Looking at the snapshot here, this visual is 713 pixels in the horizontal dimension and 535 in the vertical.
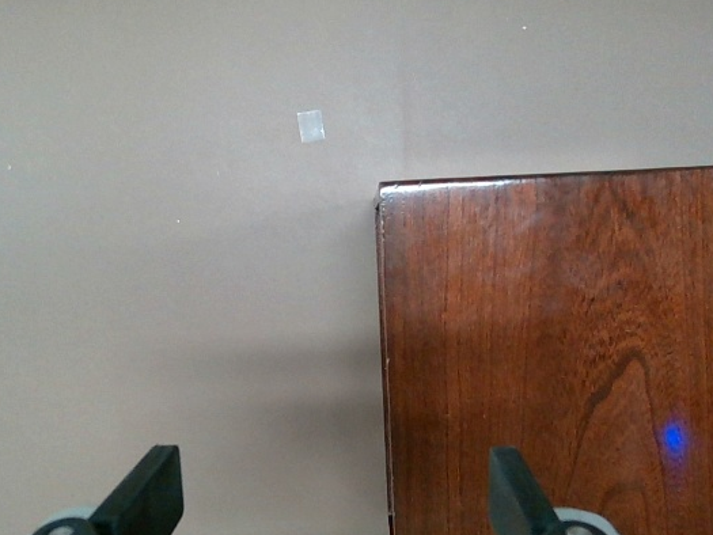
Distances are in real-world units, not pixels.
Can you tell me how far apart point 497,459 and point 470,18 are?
0.489 meters

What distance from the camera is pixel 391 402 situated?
13.21 inches

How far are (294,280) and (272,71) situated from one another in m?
0.211

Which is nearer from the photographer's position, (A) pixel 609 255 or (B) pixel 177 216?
(A) pixel 609 255

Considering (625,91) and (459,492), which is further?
(625,91)

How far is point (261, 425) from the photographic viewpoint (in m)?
0.557

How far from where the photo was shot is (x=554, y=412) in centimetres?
33.6

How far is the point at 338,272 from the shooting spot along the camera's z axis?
0.544 meters

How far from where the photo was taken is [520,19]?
523 mm

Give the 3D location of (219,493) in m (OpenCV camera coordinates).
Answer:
(-0.150, 0.248, 0.563)

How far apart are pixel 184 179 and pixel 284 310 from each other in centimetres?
16.9

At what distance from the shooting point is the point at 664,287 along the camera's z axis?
33.0 cm

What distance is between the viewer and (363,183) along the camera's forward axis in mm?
536

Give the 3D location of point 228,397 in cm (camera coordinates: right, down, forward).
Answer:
(-13.7, 13.9, 55.5)

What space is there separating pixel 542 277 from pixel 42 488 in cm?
57.3

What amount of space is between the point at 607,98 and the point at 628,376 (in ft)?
1.033

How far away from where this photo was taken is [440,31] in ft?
1.720

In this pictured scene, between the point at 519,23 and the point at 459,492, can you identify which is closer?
the point at 459,492

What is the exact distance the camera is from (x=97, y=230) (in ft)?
1.781

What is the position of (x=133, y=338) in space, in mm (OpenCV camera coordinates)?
(-237, 76, 551)

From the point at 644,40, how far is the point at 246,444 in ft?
1.889
